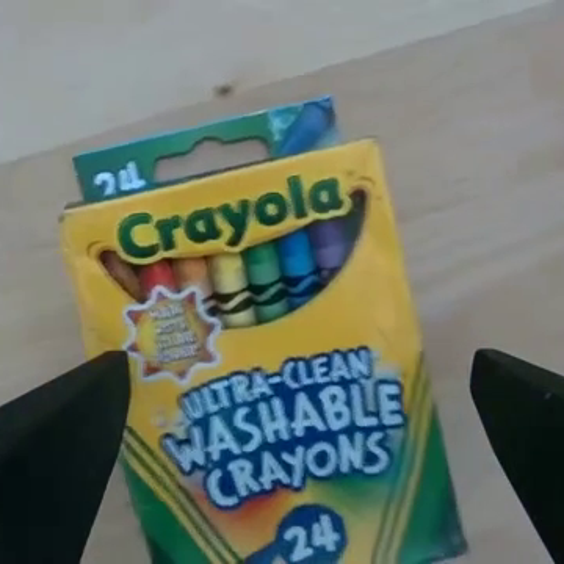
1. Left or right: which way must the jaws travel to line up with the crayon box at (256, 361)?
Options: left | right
left
